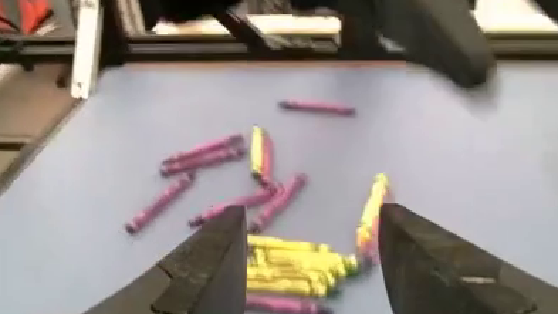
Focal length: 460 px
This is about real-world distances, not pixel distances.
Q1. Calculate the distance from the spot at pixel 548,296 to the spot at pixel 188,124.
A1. The segment joining the spot at pixel 548,296 and the spot at pixel 188,124 has a length of 49.7 centimeters.

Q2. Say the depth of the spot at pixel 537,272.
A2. Looking through the camera, the spot at pixel 537,272 is about 34.1 centimeters away.

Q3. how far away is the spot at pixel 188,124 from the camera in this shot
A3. By my estimate, the spot at pixel 188,124 is 53.8 centimeters from the camera.

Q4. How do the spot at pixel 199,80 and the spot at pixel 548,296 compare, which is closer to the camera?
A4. Weighing the spot at pixel 199,80 against the spot at pixel 548,296 for camera distance, the nearer is the spot at pixel 548,296.

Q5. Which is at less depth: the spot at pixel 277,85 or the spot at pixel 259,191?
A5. Between the spot at pixel 277,85 and the spot at pixel 259,191, the one more in the foreground is the spot at pixel 259,191.

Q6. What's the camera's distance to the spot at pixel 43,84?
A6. Seen from the camera, the spot at pixel 43,84 lies at a depth of 255.7 centimeters.

